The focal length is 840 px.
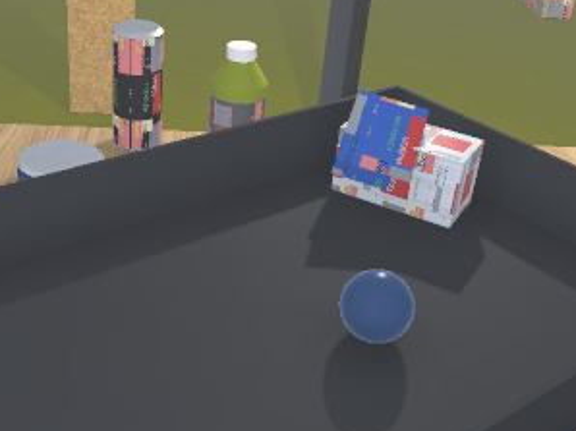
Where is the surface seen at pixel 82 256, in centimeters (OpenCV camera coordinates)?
(-18.0, 3.5, 72.2)

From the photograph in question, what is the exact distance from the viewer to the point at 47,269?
2.295ft

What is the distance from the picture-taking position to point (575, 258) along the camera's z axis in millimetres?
803

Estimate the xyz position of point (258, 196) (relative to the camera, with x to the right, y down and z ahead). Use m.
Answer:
(-0.031, -0.019, 0.846)

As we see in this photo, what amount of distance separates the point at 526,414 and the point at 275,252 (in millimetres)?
299

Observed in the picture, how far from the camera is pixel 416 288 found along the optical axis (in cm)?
73.2

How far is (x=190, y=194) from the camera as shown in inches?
31.78

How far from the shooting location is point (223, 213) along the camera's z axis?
810mm

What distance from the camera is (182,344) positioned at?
63.4cm

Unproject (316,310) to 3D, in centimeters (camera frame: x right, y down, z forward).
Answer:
(2.2, 7.7, 69.1)

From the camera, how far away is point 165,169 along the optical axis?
2.532ft

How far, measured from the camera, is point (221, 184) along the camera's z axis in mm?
829

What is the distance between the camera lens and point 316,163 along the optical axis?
0.909 meters
